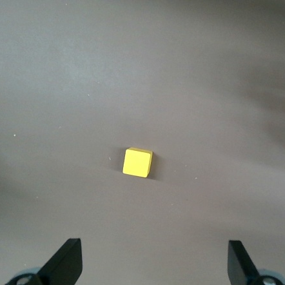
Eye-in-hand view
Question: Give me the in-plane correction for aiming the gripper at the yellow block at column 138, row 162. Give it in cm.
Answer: left 5.7 cm, up 0.8 cm

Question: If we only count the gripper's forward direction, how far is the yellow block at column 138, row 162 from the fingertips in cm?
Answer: approximately 33.9 cm

